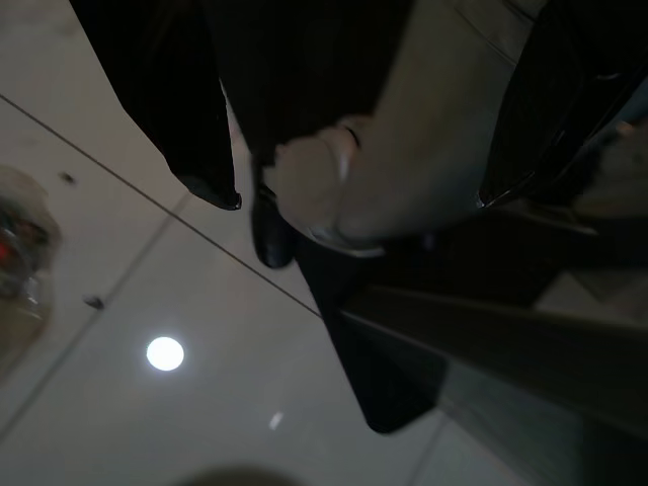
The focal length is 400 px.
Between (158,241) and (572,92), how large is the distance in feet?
2.025

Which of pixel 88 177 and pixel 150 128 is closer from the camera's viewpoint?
pixel 150 128

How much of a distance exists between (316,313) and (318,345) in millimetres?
55

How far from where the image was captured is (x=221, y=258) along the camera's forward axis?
0.640 m

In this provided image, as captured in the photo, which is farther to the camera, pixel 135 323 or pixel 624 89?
pixel 135 323

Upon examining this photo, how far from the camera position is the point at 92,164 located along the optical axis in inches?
22.92

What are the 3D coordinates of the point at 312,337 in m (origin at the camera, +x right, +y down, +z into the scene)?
(-0.023, 0.146, 0.683)

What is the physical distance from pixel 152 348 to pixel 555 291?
2.524 feet

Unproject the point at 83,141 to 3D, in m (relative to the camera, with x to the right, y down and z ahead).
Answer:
(-0.351, -0.159, 0.579)

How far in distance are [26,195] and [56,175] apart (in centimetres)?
4.6

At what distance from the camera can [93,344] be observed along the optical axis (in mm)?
588

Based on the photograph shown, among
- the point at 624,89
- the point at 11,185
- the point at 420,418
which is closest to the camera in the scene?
the point at 624,89

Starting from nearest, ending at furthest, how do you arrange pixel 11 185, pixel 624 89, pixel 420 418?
pixel 624 89 → pixel 11 185 → pixel 420 418

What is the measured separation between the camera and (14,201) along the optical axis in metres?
0.541

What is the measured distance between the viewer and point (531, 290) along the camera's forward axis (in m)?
0.808

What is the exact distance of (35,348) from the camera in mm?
564

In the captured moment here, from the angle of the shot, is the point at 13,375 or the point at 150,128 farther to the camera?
the point at 13,375

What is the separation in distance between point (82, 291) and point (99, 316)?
4.4 cm

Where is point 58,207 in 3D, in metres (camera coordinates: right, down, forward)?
(-0.382, -0.063, 0.569)

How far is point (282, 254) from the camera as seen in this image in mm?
649

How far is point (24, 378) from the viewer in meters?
0.562

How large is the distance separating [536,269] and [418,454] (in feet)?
1.395

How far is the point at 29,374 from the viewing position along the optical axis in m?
0.564
